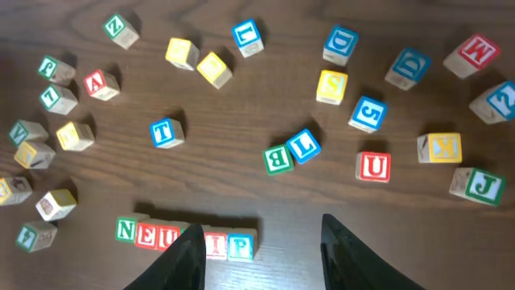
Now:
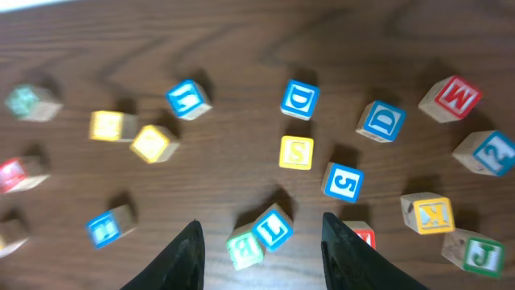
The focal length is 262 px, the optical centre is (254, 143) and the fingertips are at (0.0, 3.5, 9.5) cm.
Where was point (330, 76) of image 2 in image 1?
[368, 31]
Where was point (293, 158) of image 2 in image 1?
[329, 88]
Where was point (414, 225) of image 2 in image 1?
[427, 156]
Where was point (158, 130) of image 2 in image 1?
[219, 58]
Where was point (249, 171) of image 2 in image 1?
[288, 104]
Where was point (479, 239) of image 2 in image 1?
[484, 171]
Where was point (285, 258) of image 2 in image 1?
[310, 180]
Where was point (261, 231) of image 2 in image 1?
[293, 146]
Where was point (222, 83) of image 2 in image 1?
[275, 31]
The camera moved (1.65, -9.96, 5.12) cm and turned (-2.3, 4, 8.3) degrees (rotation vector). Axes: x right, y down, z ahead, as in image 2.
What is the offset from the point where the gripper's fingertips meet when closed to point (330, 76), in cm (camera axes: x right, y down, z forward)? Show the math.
Same point in image 1: (368, 31)
Lens distortion: small
With the camera's turn undone = (368, 31) rotated by (2.3, -4, -8.3) degrees = (331, 7)
Disparity in y = 7 - 76 = -69 px
Pixels from centre = 7 - 143 = -136 px
Depth = (focal length * move down - pixels from centre * move ahead) / disparity = (262 * (-9.96) - (-136) * 5.12) / (-69) = (-2609.52 - (-696.32)) / (-69) = -1913.2 / (-69) = 27.7 cm
Right of the camera = (x - centre x) * depth / focal length = (330 - 254) * 27.7 / 262 = 8.0 cm
Down from the camera = (y - centre y) * depth / focal length = (76 - 143) * 27.7 / 262 = -7.1 cm
From the fingertips = (right, down, depth) - fingertips = (8.0, -7.1, 27.7) - (0.0, 3.5, 9.5) = (8.0, -10.6, 18.2) cm
Would closing now pinch that exact spot? no
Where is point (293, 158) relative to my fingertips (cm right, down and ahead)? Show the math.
Same point in image 1: (329, 88)
Lens distortion: small
With the camera's turn undone = (329, 88) rotated by (2.3, -4, -8.3) degrees = (301, 69)
Disparity in y = 69 - 158 = -89 px
Pixels from centre = 69 - 143 = -74 px
Depth = (focal length * move down - pixels from centre * move ahead) / disparity = (262 * (-9.96) - (-74) * 5.12) / (-89) = (-2609.52 - (-378.88)) / (-89) = -2230.64 / (-89) = 25.1 cm
Right of the camera = (x - centre x) * depth / focal length = (293 - 254) * 25.1 / 262 = 3.7 cm
Down from the camera = (y - centre y) * depth / focal length = (158 - 143) * 25.1 / 262 = 1.4 cm
From the fingertips = (right, down, depth) - fingertips = (3.7, 1.4, 25.1) - (0.0, 3.5, 9.5) = (3.7, -2.1, 15.6) cm
Would closing now pinch that exact spot? no
